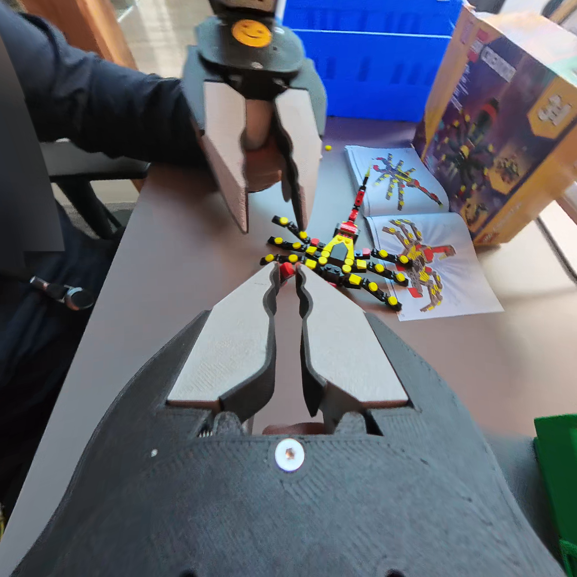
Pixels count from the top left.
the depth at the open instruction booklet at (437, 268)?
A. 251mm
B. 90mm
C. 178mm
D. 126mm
A
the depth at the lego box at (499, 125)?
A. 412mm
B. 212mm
B
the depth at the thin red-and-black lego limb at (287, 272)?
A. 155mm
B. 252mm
A
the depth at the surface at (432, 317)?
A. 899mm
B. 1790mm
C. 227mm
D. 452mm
C
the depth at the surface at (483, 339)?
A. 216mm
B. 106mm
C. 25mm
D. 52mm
A
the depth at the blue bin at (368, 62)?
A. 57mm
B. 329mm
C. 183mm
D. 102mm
B
